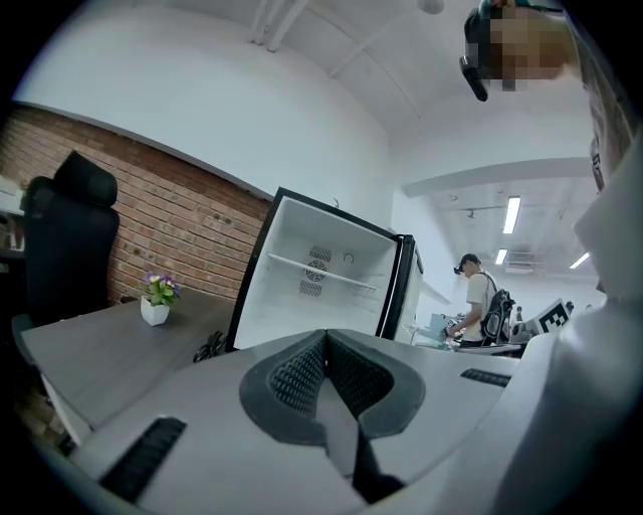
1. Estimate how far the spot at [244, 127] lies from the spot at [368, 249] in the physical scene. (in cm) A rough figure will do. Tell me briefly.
The distance is about 102 cm.
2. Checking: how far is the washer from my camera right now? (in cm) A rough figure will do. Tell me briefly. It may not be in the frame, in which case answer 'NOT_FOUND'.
NOT_FOUND
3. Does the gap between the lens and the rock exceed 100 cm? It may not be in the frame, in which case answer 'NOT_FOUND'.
NOT_FOUND
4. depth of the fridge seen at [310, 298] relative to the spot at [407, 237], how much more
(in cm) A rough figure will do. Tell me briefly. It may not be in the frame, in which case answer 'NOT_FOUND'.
About 15 cm.
